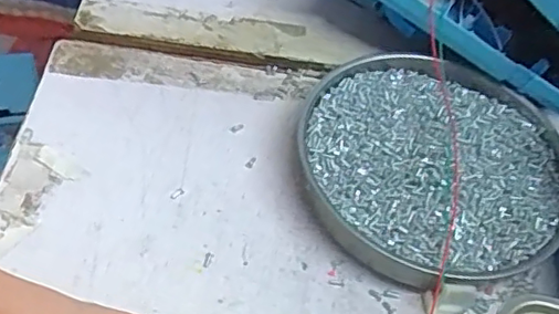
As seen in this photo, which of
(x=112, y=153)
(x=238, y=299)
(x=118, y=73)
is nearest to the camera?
(x=238, y=299)

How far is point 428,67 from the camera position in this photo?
37.1cm

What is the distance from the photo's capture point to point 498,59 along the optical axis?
0.352m

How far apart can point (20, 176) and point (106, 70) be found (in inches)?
3.23

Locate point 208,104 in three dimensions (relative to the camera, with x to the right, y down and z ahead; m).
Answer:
(-0.039, -0.029, 0.357)

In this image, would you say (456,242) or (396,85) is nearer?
(456,242)

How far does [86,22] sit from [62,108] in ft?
0.186

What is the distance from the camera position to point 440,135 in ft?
1.146

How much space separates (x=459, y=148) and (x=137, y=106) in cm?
17.3

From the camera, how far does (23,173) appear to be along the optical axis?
310 millimetres

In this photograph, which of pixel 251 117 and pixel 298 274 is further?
pixel 251 117

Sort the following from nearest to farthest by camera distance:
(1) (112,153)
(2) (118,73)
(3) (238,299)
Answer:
(3) (238,299) < (1) (112,153) < (2) (118,73)

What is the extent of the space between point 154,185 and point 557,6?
21.2 cm

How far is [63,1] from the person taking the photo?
1.218 metres

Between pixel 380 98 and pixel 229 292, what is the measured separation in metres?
0.137

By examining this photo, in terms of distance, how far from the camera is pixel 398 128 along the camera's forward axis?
1.149 ft

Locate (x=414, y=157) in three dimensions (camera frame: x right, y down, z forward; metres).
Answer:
(0.071, 0.000, 0.341)

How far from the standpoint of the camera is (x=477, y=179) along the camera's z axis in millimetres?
330

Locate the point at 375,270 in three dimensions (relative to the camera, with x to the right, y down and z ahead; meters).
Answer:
(0.044, 0.052, 0.304)

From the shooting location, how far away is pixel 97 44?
36.7 cm

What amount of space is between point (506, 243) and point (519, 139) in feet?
0.226

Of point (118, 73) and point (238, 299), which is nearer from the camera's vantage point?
point (238, 299)

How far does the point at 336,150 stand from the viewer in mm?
331
